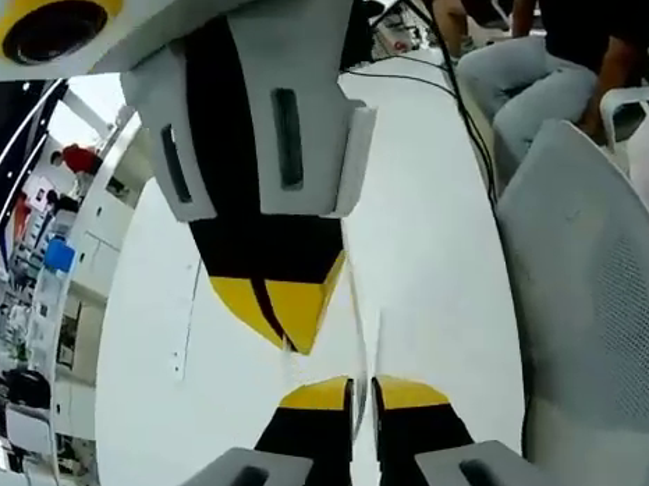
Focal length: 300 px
1. What's the distance to the spot at column 456, row 308 from the camera position, in cm? Round it. Leave out the unit.
32
2. Which of these is closer to the viewer: the spot at column 284, row 126 or the spot at column 541, row 146?
spot at column 284, row 126
3. Which one's further back, the spot at column 176, row 91 or the spot at column 233, row 405?
spot at column 233, row 405
4. which of the spot at column 485, row 181 and the spot at column 293, row 187 does the camera see from farther away
spot at column 485, row 181
5. what's the real distance the spot at column 284, row 126 to the spot at column 176, row 91
Answer in cm. Round it. Leave out the unit.
4
